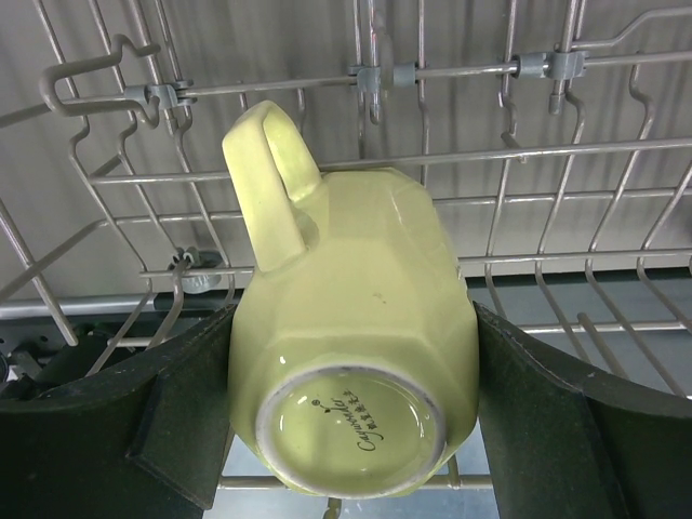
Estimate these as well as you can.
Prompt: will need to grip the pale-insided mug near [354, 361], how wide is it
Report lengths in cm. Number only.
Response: 6.8

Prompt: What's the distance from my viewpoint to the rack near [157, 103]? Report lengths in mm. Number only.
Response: 185

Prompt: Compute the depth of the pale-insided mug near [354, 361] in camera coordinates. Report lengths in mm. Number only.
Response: 101

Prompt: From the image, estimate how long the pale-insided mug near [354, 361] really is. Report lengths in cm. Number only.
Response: 11.5

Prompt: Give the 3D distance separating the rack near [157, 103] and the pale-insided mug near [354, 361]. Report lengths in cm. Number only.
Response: 15.3

